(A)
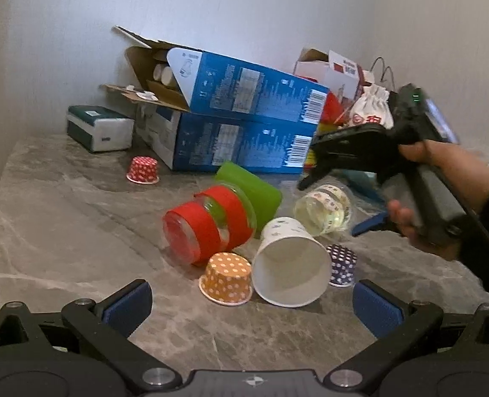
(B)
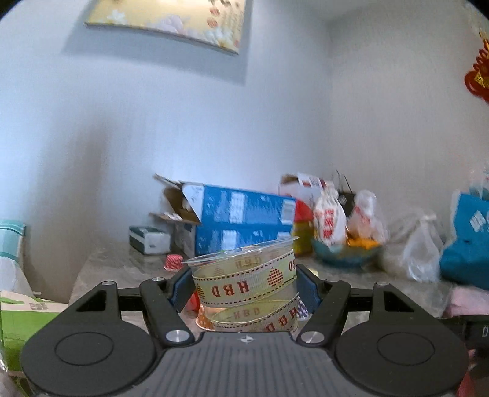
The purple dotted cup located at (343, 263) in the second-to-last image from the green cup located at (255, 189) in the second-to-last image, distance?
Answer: 0.134 m
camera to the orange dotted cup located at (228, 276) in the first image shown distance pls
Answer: 0.262 m
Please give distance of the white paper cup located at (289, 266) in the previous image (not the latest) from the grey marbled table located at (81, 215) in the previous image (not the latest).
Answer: 0.246 m
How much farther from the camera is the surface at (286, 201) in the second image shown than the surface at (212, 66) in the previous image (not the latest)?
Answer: 0.233 m
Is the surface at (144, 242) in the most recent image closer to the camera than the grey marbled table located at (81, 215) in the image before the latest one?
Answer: no
